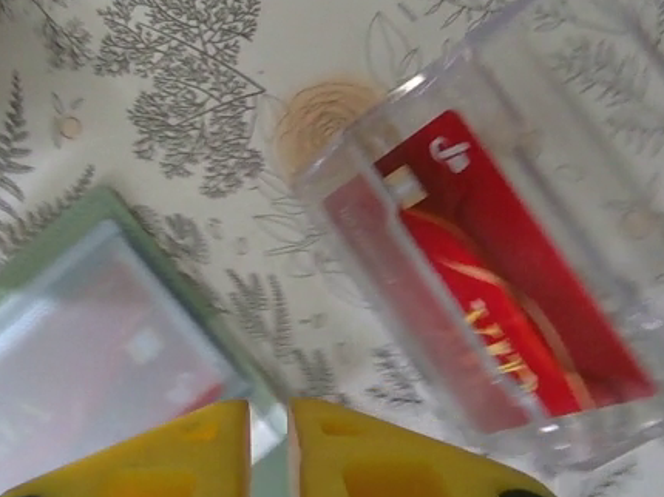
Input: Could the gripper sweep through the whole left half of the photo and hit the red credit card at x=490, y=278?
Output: no
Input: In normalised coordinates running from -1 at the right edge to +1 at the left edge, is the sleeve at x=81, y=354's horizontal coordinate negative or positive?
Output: positive
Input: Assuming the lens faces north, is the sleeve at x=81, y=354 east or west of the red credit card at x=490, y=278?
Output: west
